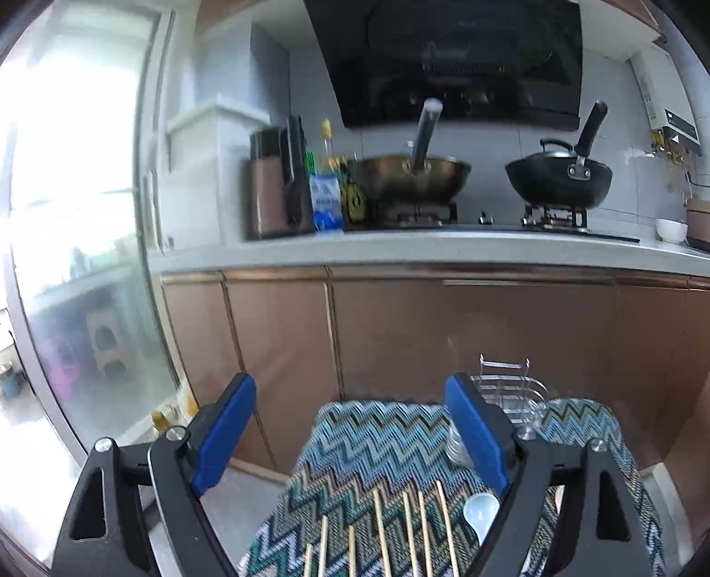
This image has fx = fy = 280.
Out of the chopsticks near x=382, y=534 and the spot at x=157, y=394, which is closer in?
(1) the chopsticks near x=382, y=534 (2) the spot at x=157, y=394
1
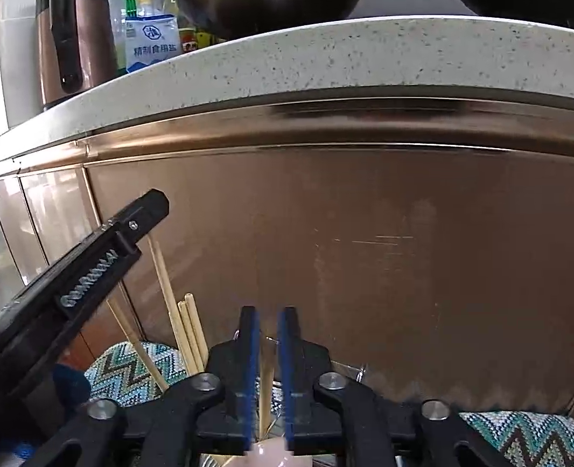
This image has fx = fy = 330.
Out of the spot at x=36, y=219 and the spot at x=270, y=234, which is closer in?
(1) the spot at x=270, y=234 (2) the spot at x=36, y=219
1
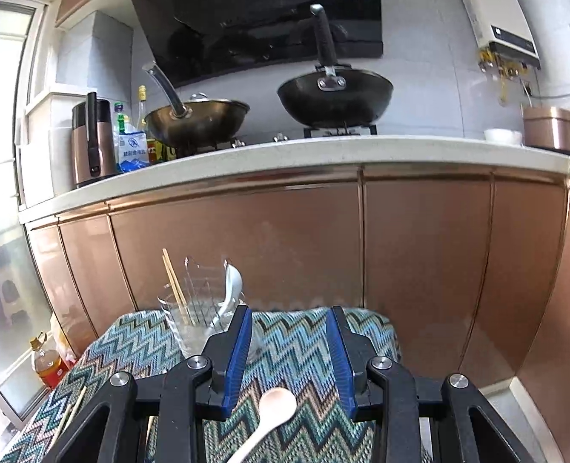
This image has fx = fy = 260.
Out of the spot at x=486, y=134 and the white ceramic spoon near x=232, y=287, which is closer in?
(1) the white ceramic spoon near x=232, y=287 (2) the spot at x=486, y=134
1
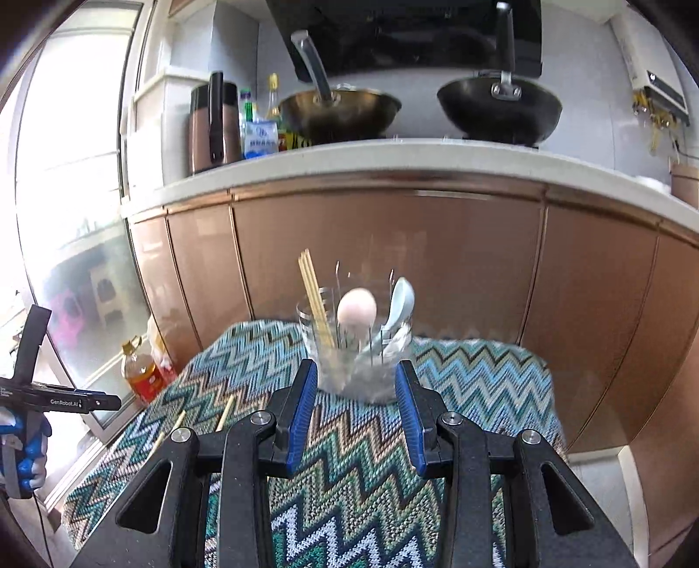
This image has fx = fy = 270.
Out of the white soup spoon near x=400, y=306 and the spot at x=177, y=184, which is closer in?
(1) the white soup spoon near x=400, y=306 (2) the spot at x=177, y=184
1
